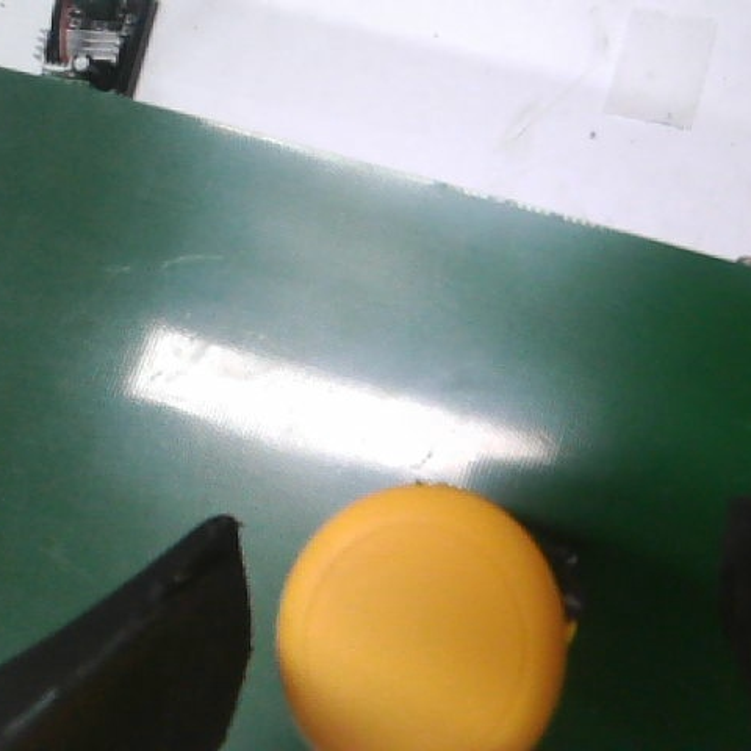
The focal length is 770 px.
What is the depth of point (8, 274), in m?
0.194
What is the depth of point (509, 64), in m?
0.272
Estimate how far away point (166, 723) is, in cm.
8.8
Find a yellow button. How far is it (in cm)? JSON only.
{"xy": [423, 625], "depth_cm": 10.1}
